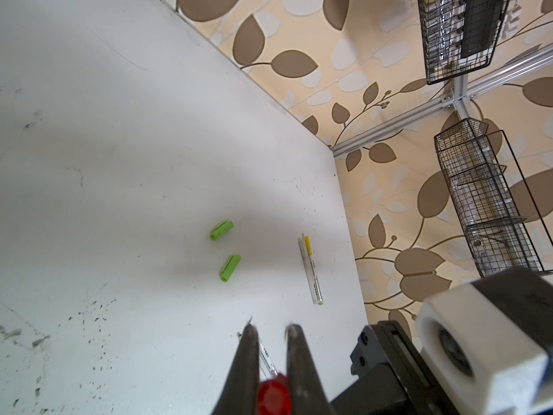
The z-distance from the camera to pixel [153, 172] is 27.7 cm.
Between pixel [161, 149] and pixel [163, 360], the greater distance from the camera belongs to pixel [161, 149].
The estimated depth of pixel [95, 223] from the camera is 21.6 cm.
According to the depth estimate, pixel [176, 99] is 33.5 cm from the camera.
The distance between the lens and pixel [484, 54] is 36.8 cm.
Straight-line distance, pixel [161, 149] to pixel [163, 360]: 22.6 cm.
